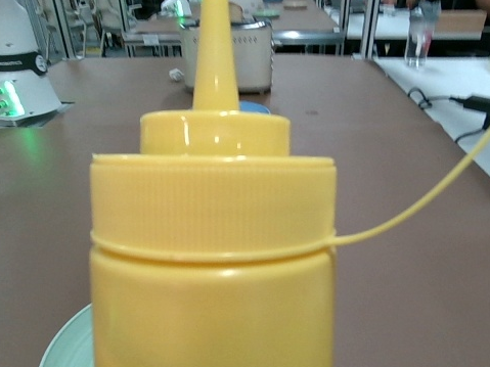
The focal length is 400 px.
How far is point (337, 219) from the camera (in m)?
0.592
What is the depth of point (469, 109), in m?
1.016
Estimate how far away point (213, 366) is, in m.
0.076
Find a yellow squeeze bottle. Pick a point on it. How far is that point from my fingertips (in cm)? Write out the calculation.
Where the fingertips would meet: at (227, 364), depth ≈ 16.4 cm
Yellow squeeze bottle: at (213, 255), depth ≈ 7.4 cm
Ahead = object depth - fingertip depth = 7.4 - 16.4 = -9.0 cm
Right of the fingertips ≈ 0.3 cm
Down from the fingertips ≈ -5.3 cm
Distance = sqrt(ahead^2 + right^2 + down^2) = sqrt((-9.0)^2 + 0.3^2 + (-5.3)^2) = 10.4 cm
